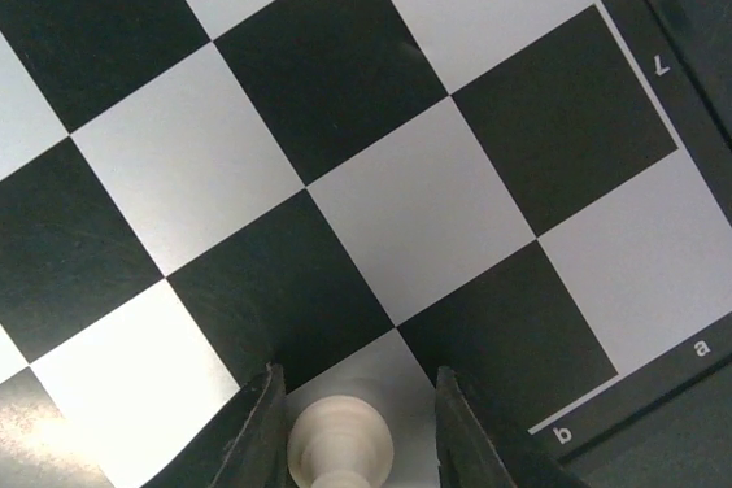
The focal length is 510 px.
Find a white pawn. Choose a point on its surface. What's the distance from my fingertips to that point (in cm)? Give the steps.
Where the fingertips would meet: pixel (362, 398), depth ≈ 9.6 cm
White pawn: pixel (340, 448), depth ≈ 8.5 cm
Ahead = object depth - fingertip depth = 8.5 - 9.6 = -1.1 cm
Right of the fingertips ≈ -0.4 cm
Down from the fingertips ≈ 0.5 cm
Straight-line distance = √(ahead² + right² + down²) = √((-1.1)² + (-0.4)² + 0.5²) = 1.3 cm
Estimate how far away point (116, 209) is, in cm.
9.5
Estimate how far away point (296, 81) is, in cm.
9.3
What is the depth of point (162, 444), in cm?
9.8
